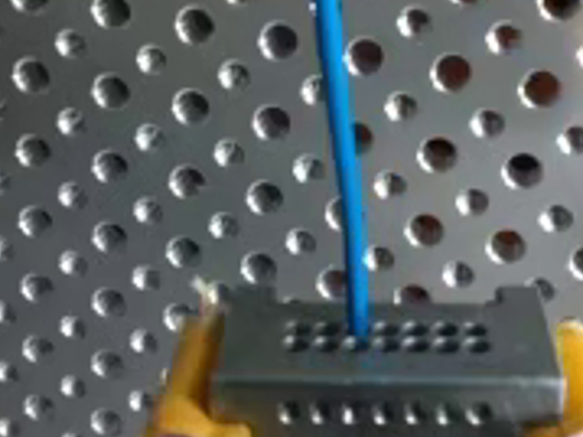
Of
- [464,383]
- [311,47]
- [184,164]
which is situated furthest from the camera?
[184,164]

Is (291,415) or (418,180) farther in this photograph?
(418,180)

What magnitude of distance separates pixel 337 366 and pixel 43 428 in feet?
0.659

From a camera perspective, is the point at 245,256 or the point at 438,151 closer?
the point at 438,151

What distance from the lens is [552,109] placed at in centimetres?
21.6

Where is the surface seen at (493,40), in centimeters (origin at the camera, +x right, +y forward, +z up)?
(4.5, 21.4, 3.9)

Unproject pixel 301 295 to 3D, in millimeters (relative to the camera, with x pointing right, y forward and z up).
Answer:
(3, 253, -20)

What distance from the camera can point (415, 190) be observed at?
23.2cm

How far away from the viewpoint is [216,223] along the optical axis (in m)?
0.251

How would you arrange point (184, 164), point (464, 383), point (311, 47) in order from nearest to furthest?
point (464, 383), point (311, 47), point (184, 164)

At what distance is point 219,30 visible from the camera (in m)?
0.227

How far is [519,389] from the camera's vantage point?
0.110 meters

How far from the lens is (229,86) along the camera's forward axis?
0.765 feet

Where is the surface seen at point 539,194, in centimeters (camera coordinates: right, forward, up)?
(5.8, 22.5, 0.6)

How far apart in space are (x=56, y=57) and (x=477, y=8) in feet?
0.331

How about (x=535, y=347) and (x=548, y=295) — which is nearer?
(x=535, y=347)

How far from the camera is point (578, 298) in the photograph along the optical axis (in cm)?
23.4

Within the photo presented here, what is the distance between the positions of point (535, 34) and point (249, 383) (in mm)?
126

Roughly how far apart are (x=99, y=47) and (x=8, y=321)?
3.47 inches

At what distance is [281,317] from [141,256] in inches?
5.61

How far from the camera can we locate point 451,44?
0.215 metres

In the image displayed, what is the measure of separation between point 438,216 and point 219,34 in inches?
2.63

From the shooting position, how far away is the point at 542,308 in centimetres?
11.9
